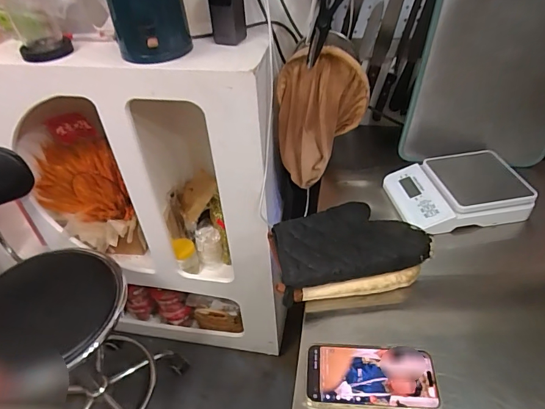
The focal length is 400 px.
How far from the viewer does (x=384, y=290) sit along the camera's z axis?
60.3 cm

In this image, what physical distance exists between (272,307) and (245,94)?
0.680 meters

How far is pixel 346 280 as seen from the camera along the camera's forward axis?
23.40 inches

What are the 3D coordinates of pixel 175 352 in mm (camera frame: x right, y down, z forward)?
(-337, 515, 1400)

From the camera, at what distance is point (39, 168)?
3.598 feet

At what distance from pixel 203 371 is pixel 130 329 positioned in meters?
0.306

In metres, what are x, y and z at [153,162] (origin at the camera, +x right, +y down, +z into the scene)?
(-0.345, -0.121, 1.167)

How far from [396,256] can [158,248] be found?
74.8 cm

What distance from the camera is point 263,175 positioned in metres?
0.861

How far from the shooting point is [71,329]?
0.884 m

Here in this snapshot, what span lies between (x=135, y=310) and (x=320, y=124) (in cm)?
101.0

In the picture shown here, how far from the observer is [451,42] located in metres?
0.674

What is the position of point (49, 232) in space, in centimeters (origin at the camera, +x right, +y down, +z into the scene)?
(-63.6, 8.1, 114.6)

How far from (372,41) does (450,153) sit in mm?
294

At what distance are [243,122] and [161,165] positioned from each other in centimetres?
48.7

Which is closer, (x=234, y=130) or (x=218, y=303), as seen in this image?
(x=234, y=130)

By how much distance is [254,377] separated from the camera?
1.351m

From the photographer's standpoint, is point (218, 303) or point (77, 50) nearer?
point (77, 50)

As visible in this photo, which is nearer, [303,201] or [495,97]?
[495,97]

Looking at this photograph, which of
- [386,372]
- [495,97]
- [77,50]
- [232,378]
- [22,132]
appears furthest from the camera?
[232,378]

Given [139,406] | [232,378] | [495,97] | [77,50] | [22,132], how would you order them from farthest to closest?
[232,378]
[139,406]
[22,132]
[77,50]
[495,97]

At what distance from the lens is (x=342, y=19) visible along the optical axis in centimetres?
83.3

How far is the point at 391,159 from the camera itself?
3.396ft
